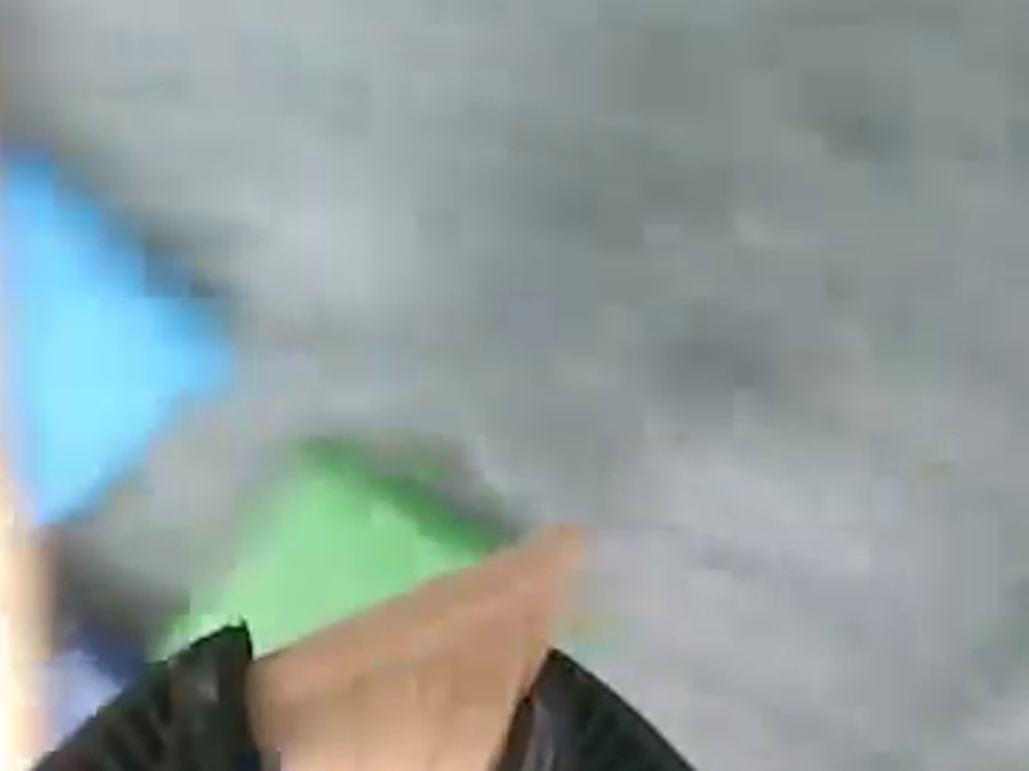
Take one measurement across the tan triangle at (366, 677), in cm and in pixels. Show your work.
True span ≈ 2.1 cm
Edge pixels: (290, 645), (504, 735)
Span in pixels = √((504 − 290)² + (735 − 645)²) = 232 px
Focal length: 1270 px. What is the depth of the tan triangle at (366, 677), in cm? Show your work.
Depth = focal length × true span / span in pixels = 1270 × 2.1 / 232 = 11.5 cm
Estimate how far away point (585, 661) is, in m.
0.17
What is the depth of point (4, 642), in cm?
15.8
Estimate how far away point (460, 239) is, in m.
0.15
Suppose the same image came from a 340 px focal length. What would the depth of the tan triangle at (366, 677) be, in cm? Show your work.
Depth = focal length × true span / span in pixels = 340 × 2.1 / 232 = 3.1 cm
